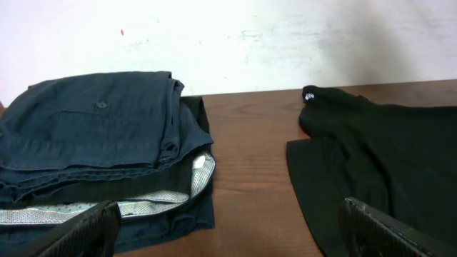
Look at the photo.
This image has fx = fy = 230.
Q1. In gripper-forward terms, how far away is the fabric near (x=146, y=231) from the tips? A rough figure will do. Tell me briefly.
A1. Approximately 110 mm.

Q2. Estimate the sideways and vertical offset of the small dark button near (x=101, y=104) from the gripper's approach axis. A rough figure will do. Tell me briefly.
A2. The gripper should go 180 mm left and 39 mm down.

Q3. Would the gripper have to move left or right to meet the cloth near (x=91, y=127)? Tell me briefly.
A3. Left, as far as I can tell.

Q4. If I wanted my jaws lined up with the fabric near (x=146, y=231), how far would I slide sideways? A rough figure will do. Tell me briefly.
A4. 93 mm left.

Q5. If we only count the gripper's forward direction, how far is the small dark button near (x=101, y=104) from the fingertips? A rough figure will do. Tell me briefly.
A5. Roughly 232 mm.

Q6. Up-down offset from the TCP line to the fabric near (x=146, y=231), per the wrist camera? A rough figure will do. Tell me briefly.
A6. Should be 145 mm down.

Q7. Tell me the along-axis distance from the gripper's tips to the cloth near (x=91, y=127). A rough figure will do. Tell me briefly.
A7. 193 mm forward.

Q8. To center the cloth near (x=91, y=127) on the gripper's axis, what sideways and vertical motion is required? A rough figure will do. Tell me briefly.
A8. Move 177 mm left and 56 mm down.

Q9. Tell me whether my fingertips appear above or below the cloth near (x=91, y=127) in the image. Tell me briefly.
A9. In the image, the fingertips are below the cloth near (x=91, y=127).

